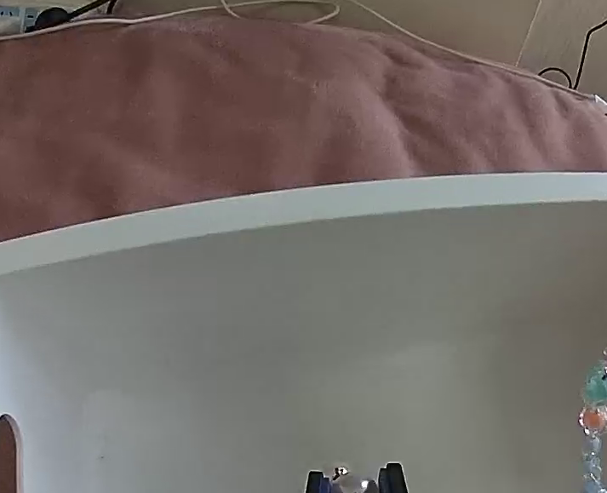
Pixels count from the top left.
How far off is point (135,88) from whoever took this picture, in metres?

Close to 0.331 m.

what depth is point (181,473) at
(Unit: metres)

Depth: 0.206 m.

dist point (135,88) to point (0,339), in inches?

Roughly 8.8 in in a straight line.

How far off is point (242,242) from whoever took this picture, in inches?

The camera is 6.4 in from point (242,242).

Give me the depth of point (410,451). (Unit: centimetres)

The depth is 21.0 cm.

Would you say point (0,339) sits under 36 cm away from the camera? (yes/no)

Yes.

